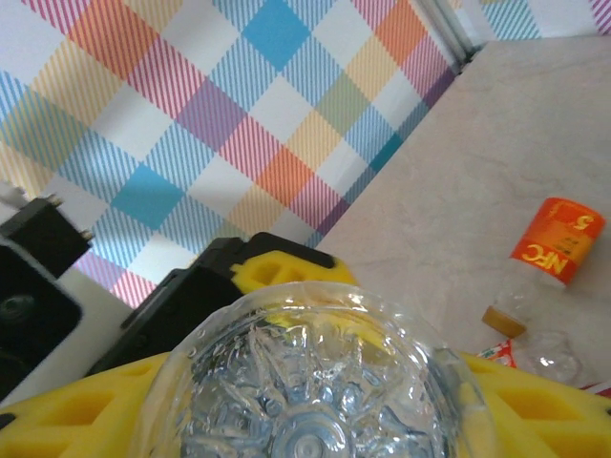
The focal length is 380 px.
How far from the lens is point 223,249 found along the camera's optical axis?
0.155m

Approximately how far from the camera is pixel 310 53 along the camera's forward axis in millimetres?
648

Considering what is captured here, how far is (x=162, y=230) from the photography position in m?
0.661

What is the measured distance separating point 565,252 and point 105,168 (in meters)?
0.623

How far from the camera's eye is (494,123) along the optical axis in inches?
22.71

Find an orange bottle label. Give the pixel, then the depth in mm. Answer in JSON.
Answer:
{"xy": [558, 239], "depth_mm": 368}

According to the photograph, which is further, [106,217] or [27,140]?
[106,217]

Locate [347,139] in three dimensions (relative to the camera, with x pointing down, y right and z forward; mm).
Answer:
(-179, 93, 740)

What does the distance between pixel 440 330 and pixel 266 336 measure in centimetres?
43.5

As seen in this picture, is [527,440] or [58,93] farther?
[58,93]

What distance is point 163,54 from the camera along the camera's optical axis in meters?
0.561

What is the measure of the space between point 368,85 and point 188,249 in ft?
1.505

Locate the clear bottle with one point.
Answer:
(315, 391)

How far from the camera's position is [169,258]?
68.4cm

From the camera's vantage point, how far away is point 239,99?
2.064ft

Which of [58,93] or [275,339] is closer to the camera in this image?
[275,339]

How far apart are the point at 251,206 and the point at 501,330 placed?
463mm

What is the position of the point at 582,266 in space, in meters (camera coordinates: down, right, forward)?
(0.038, 0.295, 0.389)

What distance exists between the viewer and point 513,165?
513 millimetres
